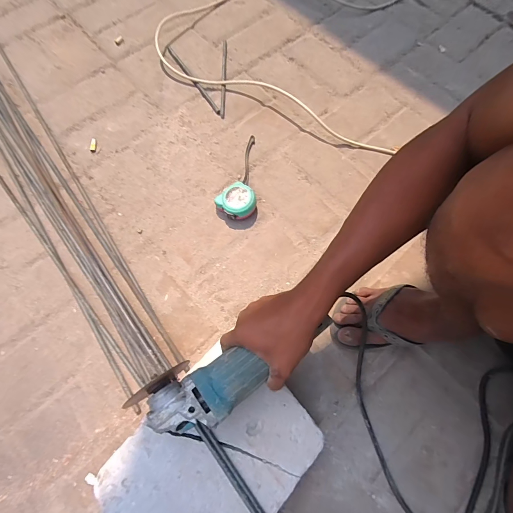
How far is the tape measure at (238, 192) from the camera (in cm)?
59.7
